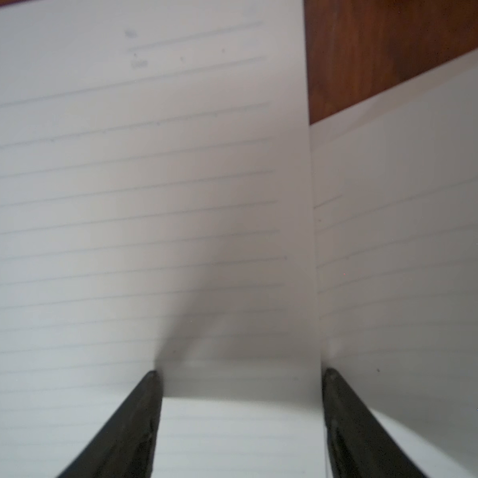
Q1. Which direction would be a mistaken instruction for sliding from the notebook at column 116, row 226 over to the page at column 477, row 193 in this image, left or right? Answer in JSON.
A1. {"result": "left"}

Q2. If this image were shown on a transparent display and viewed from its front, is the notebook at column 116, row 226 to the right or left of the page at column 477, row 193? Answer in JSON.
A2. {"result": "left"}

